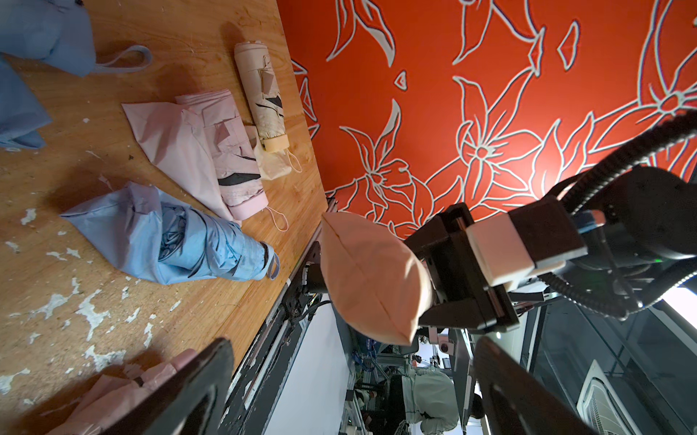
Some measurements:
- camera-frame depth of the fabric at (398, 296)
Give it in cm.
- 11.8 centimeters
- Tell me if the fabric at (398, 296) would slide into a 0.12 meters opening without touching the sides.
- yep
